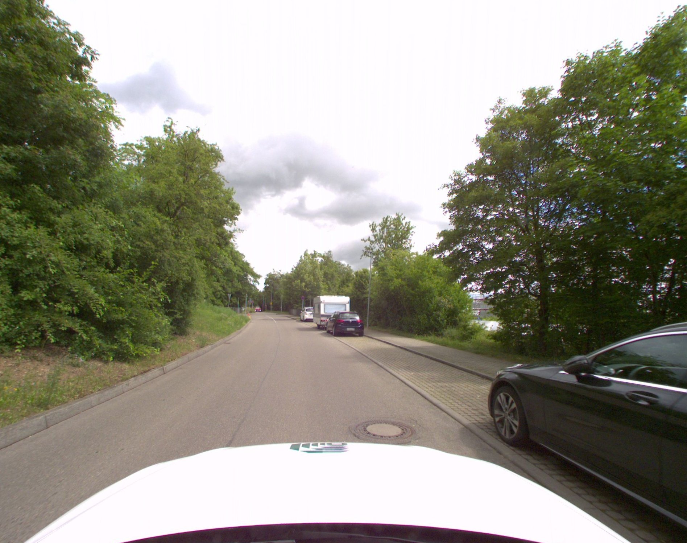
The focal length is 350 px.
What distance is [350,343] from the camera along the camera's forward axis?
51.2 ft

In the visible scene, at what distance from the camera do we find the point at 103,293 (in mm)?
7425

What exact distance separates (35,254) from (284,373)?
5567 mm

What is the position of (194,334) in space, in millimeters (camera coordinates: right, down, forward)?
(-6486, 2703, 14558)

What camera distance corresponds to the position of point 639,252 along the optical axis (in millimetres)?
8312

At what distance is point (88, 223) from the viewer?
6.78m

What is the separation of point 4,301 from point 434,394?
758cm

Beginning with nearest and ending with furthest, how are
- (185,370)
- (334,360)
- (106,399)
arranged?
1. (106,399)
2. (185,370)
3. (334,360)

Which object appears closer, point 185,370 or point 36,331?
point 36,331

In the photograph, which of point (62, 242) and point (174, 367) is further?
point (174, 367)

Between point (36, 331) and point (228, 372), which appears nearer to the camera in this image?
point (36, 331)

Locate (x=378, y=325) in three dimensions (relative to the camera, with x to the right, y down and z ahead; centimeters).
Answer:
(259, 419, 2707)

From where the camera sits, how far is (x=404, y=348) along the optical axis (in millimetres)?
14027

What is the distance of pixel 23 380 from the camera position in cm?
514

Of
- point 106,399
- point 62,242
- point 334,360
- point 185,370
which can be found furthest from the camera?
point 334,360

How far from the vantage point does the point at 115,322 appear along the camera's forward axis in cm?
832

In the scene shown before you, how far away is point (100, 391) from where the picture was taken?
5.55m

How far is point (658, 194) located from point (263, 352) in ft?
37.4

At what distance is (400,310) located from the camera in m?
24.9

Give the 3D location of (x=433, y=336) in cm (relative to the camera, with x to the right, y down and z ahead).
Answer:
(422, 310, 1697)

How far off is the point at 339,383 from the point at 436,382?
2000 mm

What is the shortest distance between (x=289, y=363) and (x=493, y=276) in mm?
7135

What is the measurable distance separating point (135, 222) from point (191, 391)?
492cm
